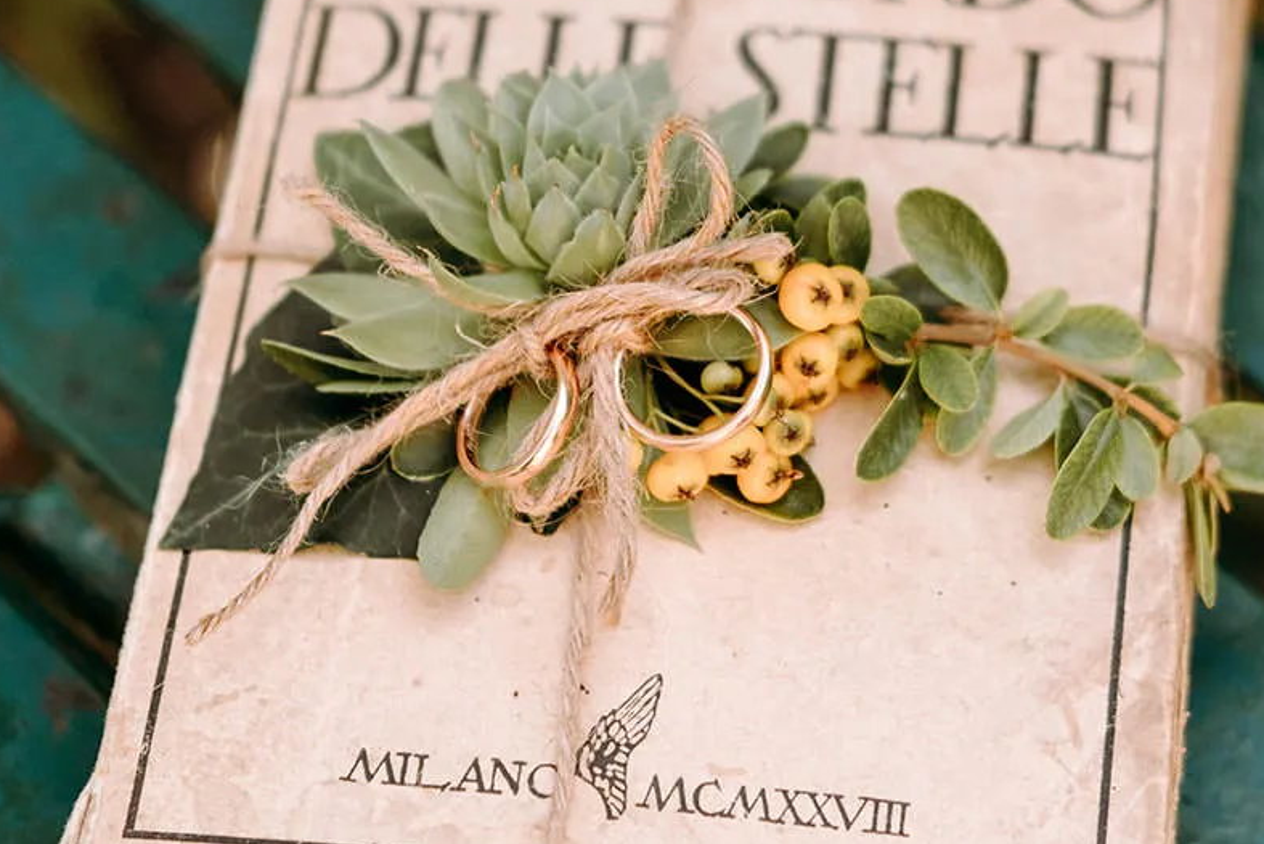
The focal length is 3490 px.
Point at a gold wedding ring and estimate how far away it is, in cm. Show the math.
Pixel: (715, 430)
Endpoints: (638, 438), (771, 365)
Span in the image = √((771 - 638)² + (438 - 365)²) = 152 px
Physical span ≈ 1.8 cm
Distance = focal length × physical span / span in the image = 3490 × 1.8 / 152 = 41.3 cm
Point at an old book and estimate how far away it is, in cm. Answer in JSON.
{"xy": [754, 674], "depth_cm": 41.2}
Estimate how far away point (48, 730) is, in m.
0.45
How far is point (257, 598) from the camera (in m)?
0.42
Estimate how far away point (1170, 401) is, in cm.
42.0
